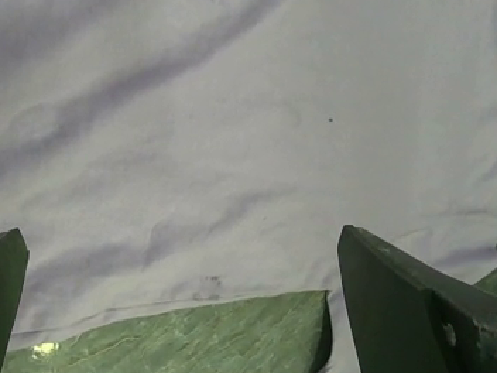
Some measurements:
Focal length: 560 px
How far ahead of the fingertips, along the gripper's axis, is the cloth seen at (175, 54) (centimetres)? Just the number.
14.0

